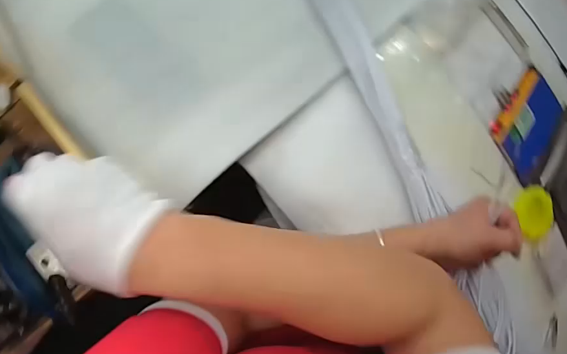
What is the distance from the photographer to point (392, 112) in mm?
448

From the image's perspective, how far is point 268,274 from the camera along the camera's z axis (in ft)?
0.828

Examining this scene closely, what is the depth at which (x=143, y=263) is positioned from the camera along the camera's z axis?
0.754 feet

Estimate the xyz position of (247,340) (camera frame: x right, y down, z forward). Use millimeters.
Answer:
(-28, 151, 350)

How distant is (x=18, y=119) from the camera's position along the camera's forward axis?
34.4cm

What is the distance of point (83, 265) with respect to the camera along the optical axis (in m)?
0.222

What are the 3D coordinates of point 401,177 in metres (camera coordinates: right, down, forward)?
(0.137, -0.001, 0.445)

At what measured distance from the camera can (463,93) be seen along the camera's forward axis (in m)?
0.503

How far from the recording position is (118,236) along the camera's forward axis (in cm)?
22.6

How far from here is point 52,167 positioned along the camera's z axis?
24.0cm

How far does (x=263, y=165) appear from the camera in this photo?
1.406ft

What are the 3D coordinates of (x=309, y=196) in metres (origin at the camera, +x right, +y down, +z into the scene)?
(0.028, 0.020, 0.431)
